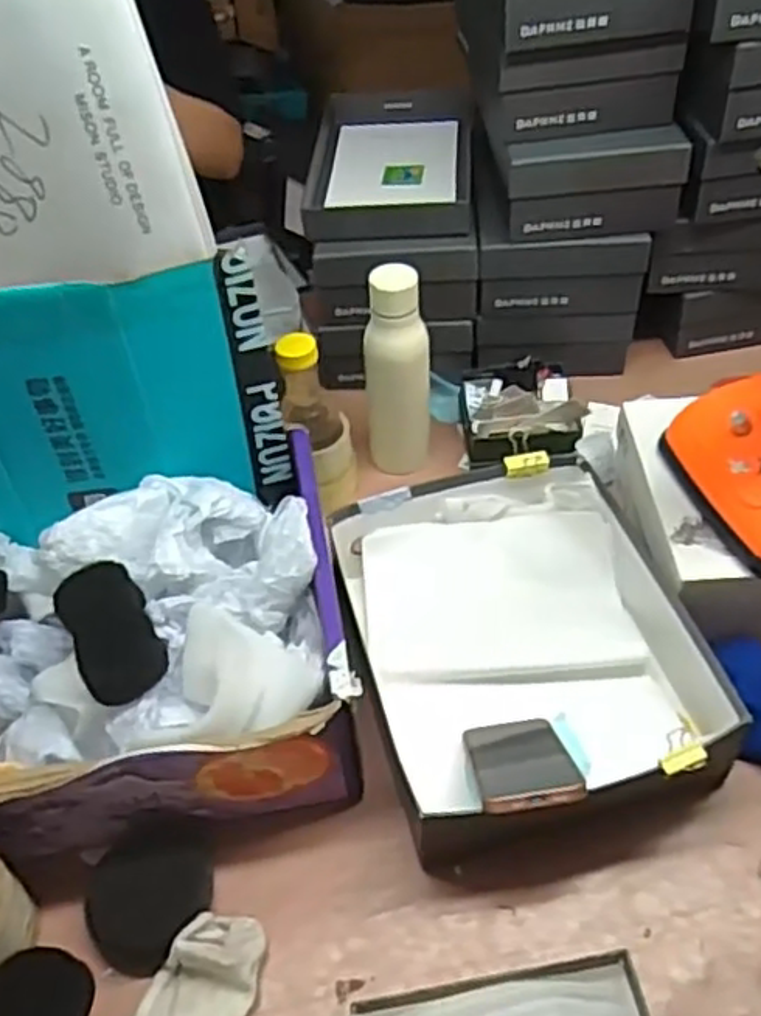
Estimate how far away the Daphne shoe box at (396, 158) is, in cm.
108.3
